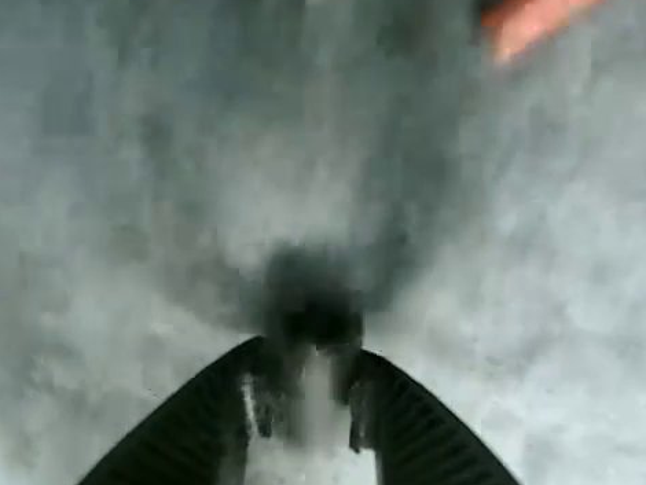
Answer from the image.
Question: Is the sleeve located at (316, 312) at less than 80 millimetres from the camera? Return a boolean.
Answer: false

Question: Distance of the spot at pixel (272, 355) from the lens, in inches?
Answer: 4.8 inches

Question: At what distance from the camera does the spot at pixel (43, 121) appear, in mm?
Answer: 106 millimetres

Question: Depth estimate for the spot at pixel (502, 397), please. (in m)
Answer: 0.131 metres

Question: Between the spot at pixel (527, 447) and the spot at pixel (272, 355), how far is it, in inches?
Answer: 2.5 inches

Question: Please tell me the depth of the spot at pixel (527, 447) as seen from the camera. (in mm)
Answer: 140 millimetres

